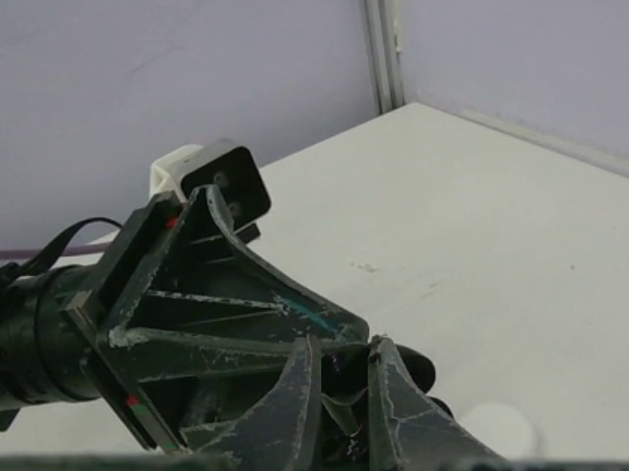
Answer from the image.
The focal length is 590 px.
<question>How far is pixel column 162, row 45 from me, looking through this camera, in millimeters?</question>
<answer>679</answer>
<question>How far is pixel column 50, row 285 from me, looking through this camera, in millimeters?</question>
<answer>238</answer>
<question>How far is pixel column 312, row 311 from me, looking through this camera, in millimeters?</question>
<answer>192</answer>
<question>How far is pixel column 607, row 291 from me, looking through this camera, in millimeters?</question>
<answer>430</answer>
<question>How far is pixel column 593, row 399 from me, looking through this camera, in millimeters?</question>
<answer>351</answer>
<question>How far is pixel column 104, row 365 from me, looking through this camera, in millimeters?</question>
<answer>196</answer>
